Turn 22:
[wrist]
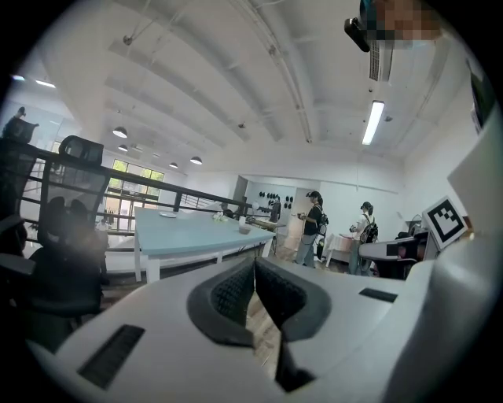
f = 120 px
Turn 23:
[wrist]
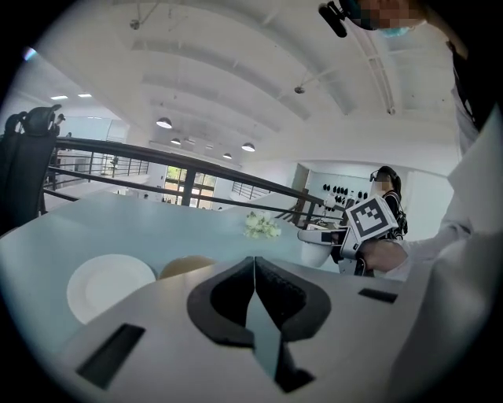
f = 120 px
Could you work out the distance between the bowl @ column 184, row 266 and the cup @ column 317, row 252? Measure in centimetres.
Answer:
approx 27cm
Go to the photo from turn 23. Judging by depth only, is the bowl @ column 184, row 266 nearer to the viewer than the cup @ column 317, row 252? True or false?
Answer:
true
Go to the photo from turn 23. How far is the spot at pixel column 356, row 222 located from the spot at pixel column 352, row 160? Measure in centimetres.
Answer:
Best guess: 313cm.
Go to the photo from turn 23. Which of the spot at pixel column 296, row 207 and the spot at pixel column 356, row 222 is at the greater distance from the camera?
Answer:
It would be the spot at pixel column 296, row 207.
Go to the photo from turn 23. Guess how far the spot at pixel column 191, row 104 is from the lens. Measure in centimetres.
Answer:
About 333cm.
